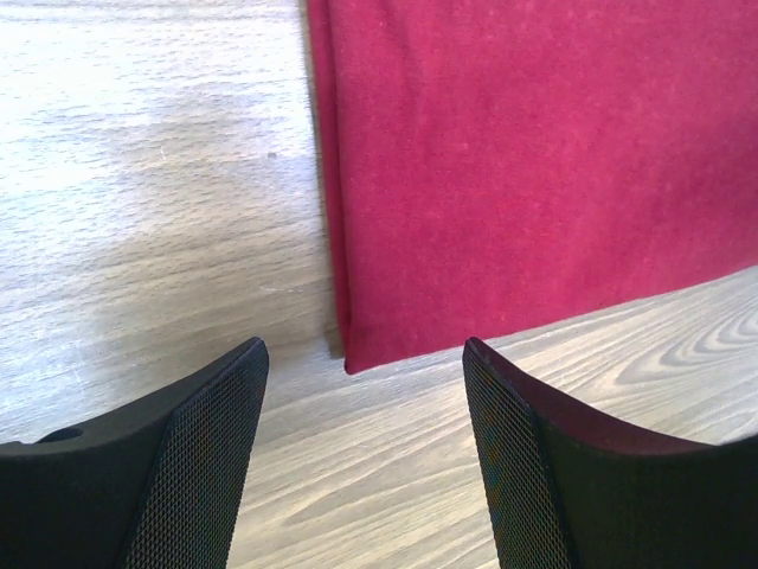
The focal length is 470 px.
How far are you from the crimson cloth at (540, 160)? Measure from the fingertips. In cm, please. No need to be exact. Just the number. 11
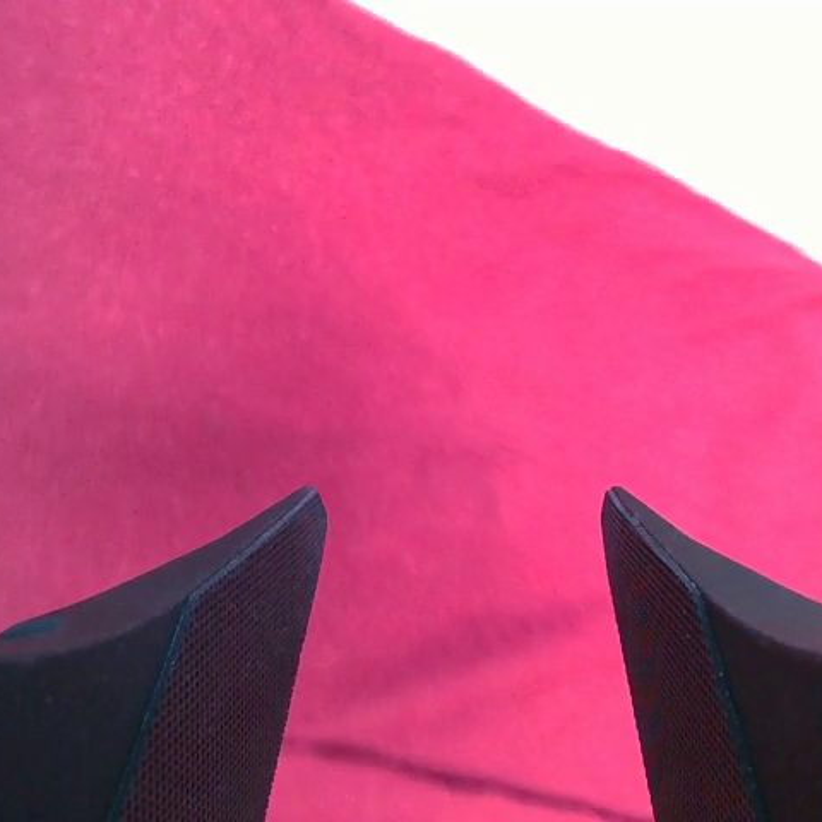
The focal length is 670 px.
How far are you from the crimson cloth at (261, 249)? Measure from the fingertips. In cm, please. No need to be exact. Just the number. 11
